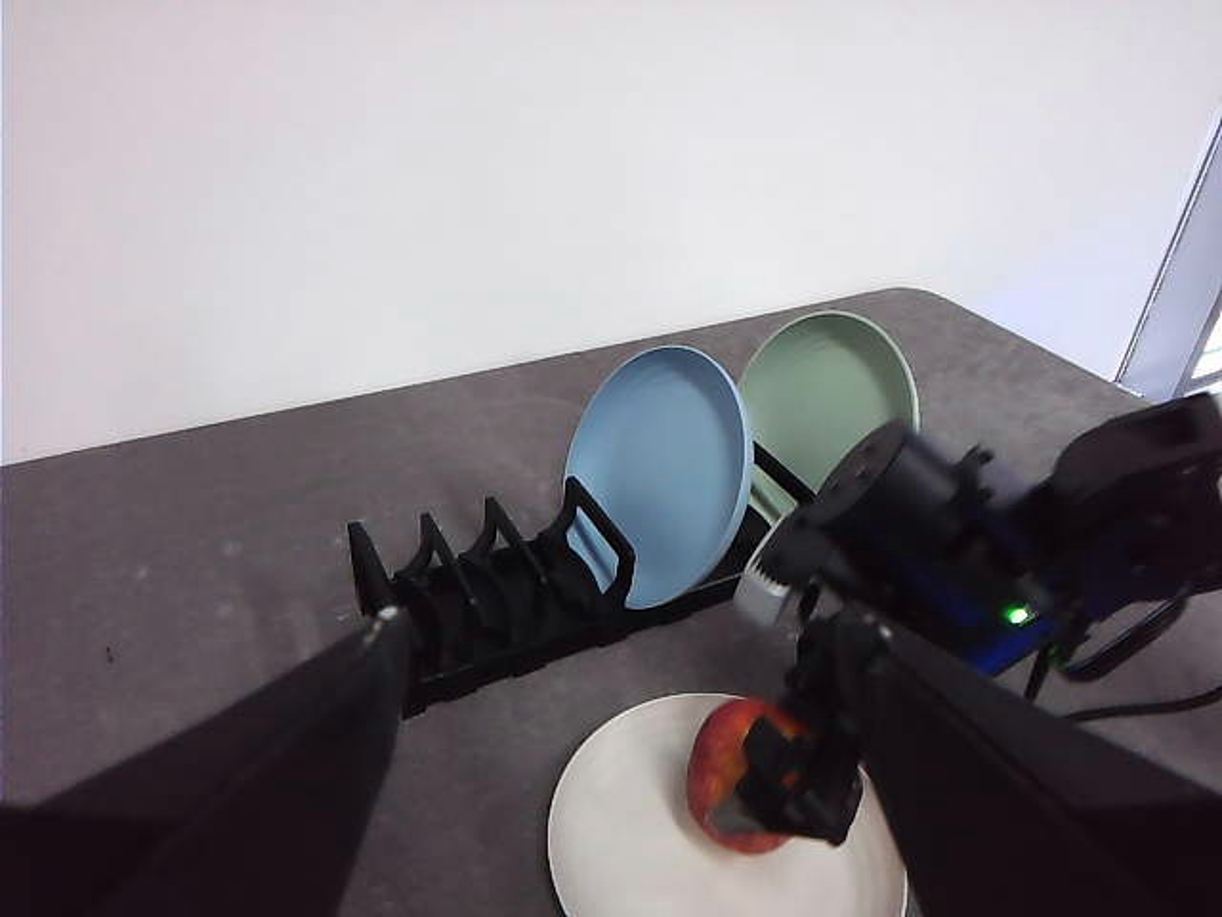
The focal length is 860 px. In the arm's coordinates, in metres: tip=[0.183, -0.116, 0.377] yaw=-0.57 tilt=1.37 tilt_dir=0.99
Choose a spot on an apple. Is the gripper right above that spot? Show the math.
Apple: at (718, 759)
Where the gripper would land: below the picture
Offset right in the picture ≈ 0.073 m
Offset up in the picture ≈ 0.224 m
Picture right, in the arm's axes = (cos(yaw), sin(yaw)) = (cos(-0.57), sin(-0.57)) = (0.842, -0.540)
Picture up, in the arm's axes = (-sin(yaw), cos(yaw)) = (0.540, 0.842)
Move = offset right · picture right + offset up · picture up = 0.073 · (0.842, -0.540) + 0.224 · (0.540, 0.842) = (0.182, 0.149) m
New position = tip + move = (0.183, -0.116) + (0.182, 0.149) = (0.365, 0.033) m
Distance to move = √(0.182² + 0.149²) = 0.235 m
Lined up (within 0.02 m)? 0.235 ≥ 0.02, so no
